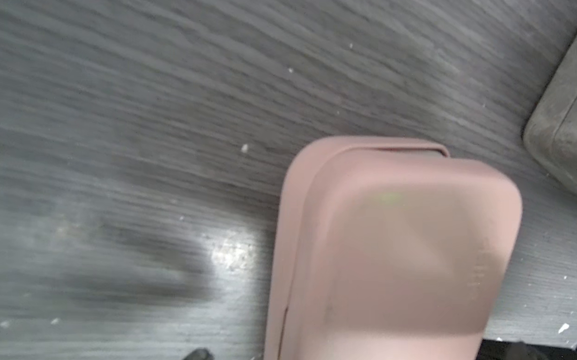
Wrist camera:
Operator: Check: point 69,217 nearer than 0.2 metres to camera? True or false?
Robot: true
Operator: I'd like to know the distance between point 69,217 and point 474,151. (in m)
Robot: 0.145
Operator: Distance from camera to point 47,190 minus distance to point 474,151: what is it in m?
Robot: -0.026
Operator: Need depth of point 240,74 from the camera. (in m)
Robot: 0.099
